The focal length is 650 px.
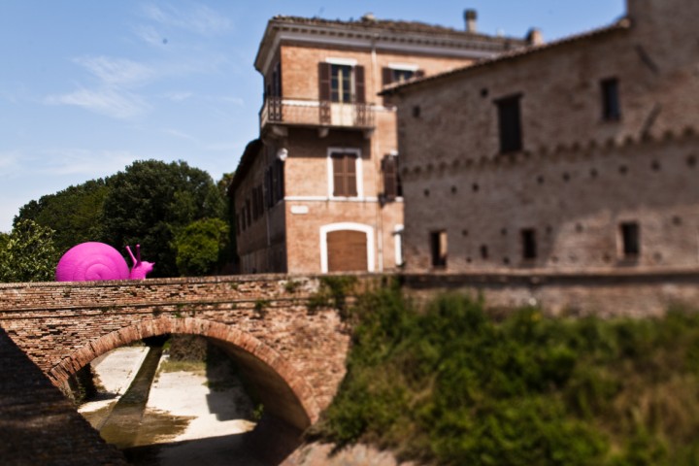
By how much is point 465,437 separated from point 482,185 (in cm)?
653

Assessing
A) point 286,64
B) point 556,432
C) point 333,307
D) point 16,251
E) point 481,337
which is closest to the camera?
point 556,432

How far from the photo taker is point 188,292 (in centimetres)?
1842

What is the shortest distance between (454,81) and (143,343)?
37860mm

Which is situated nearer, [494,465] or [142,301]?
[494,465]

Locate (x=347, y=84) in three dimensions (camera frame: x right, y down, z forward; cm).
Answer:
(-9, -569, 2508)

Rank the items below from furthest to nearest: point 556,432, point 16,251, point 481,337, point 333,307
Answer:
point 16,251 > point 333,307 > point 481,337 > point 556,432

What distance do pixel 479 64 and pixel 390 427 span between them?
31.8ft

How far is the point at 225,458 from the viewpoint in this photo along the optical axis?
23.7m

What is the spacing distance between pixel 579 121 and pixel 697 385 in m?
6.46

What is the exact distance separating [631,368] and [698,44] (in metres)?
6.81

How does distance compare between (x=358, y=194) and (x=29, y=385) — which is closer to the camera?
(x=29, y=385)

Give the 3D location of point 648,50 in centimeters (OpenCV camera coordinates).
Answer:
(651, -397, 1424)

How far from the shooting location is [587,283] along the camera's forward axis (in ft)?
48.1

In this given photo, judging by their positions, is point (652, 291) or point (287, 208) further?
point (287, 208)

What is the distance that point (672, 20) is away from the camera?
1383 centimetres

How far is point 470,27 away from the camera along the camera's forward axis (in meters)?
27.3

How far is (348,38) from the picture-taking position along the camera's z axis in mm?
24891

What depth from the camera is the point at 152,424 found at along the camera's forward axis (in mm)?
27766

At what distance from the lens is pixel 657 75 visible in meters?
14.1

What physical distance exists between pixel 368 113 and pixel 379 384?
11.3 meters

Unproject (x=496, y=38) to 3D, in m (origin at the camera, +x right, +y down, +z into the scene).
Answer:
(6.06, -8.02, 26.89)

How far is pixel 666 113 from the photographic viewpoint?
13969 mm
